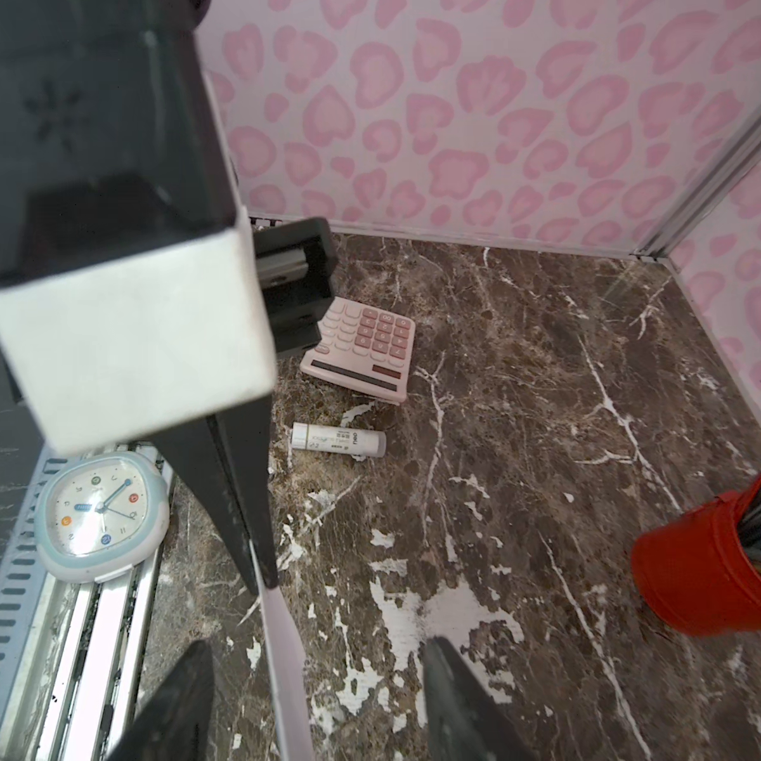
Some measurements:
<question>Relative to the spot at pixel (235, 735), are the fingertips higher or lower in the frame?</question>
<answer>higher</answer>
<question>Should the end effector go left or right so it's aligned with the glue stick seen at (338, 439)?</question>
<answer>right</answer>
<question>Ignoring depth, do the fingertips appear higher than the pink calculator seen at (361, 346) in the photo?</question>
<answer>no</answer>
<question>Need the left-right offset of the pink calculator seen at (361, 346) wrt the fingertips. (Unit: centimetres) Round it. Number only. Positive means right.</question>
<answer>6</answer>
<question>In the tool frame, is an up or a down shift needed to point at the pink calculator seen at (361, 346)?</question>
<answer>down</answer>
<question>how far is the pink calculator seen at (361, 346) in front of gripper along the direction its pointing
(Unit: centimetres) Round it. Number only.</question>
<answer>40</answer>
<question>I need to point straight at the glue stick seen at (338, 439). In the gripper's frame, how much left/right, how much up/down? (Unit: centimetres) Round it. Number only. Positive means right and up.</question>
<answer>(3, -16)</answer>
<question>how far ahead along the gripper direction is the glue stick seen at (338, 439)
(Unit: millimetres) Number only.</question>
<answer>303</answer>
